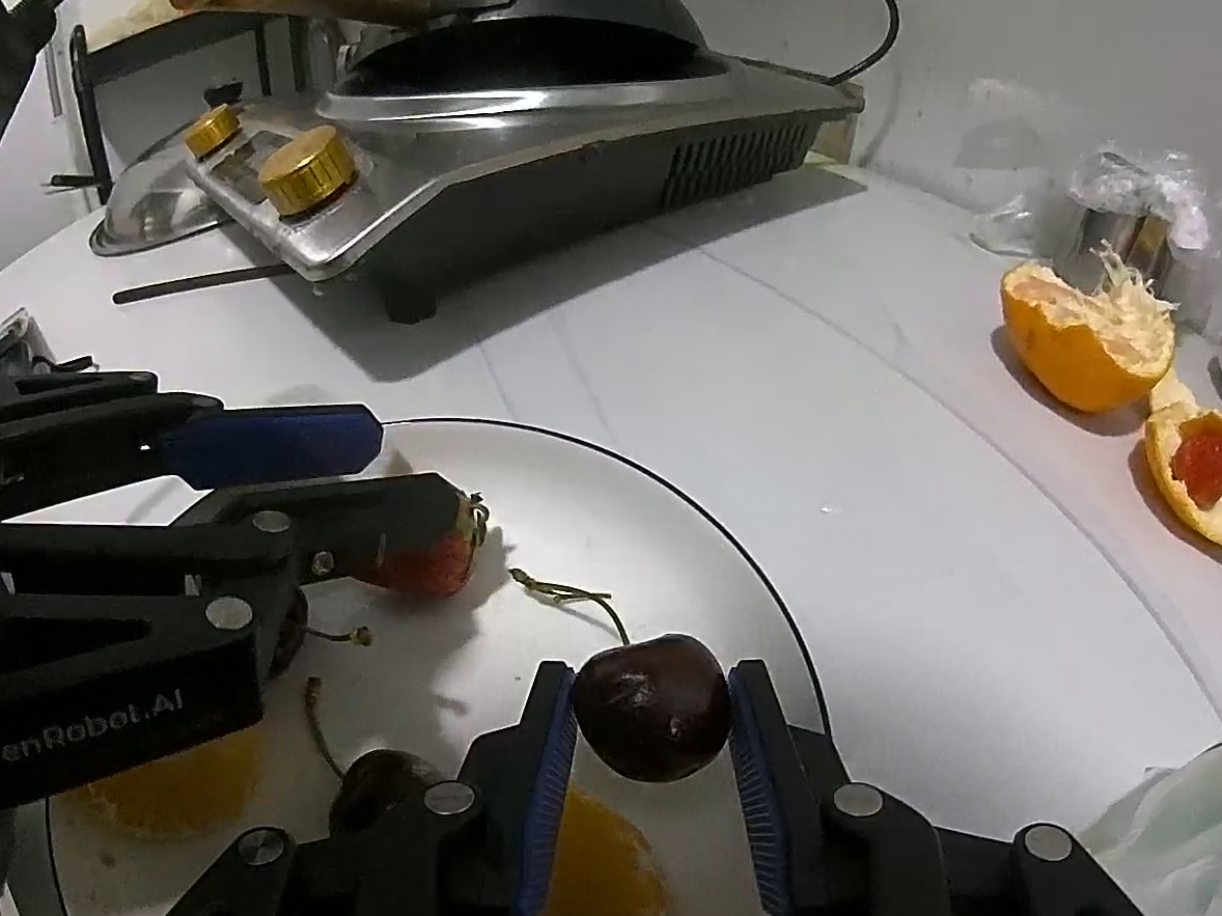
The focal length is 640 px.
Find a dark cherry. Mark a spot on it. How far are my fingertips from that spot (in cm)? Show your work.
Where the fingertips would meet: at (655, 685), depth: about 12.9 cm
Dark cherry: at (653, 710), depth: about 10.6 cm
Forward = object depth - fingertip depth = 10.6 - 12.9 = -2.3 cm
Right of the fingertips: about -0.1 cm
Down from the fingertips: about -0.2 cm
Total distance = sqrt(forward^2 + right^2 + down^2) = sqrt((-2.3)^2 + (-0.1)^2 + (-0.2)^2) = 2.3 cm
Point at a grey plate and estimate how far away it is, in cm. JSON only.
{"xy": [639, 538], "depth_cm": 15.9}
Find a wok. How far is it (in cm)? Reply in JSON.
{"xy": [564, 2], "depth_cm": 32.1}
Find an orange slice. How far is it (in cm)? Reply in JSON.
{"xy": [596, 912], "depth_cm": 9.9}
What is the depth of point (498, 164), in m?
0.21
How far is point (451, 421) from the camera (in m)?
0.17
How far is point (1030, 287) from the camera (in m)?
0.25
